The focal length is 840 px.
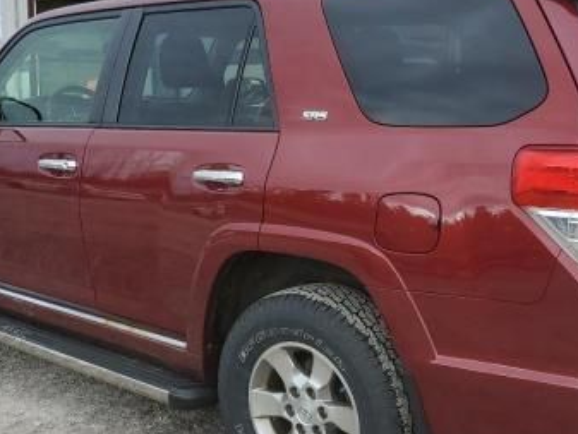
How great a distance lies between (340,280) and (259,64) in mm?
837

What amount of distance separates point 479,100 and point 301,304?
2.84 feet

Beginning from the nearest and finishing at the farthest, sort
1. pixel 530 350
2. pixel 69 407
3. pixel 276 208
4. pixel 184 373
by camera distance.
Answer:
1. pixel 530 350
2. pixel 276 208
3. pixel 184 373
4. pixel 69 407

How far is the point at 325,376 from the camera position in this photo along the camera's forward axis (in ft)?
9.03

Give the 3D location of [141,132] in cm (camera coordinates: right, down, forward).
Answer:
(-58, -33, 332)

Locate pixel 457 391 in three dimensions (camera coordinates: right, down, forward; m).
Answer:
(0.48, 0.50, 2.40)

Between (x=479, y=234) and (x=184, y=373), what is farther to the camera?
(x=184, y=373)

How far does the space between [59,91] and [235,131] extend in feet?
4.18

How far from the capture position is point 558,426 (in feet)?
7.40

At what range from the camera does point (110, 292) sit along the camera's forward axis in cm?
347

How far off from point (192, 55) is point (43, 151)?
33.9 inches

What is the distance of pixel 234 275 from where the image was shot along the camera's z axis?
3.07m

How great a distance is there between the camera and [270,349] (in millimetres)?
2848

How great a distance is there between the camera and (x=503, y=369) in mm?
2319

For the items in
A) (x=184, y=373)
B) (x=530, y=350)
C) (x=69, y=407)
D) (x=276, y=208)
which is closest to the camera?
(x=530, y=350)

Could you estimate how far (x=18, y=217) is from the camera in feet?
12.7

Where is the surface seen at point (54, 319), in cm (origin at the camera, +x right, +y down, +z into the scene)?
(-107, 47, 382)

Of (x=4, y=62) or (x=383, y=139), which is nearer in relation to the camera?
(x=383, y=139)

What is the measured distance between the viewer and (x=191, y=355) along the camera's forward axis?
3183 millimetres

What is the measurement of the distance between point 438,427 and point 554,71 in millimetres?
1077

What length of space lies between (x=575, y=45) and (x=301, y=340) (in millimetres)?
1227

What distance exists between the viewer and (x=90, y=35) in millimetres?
3768
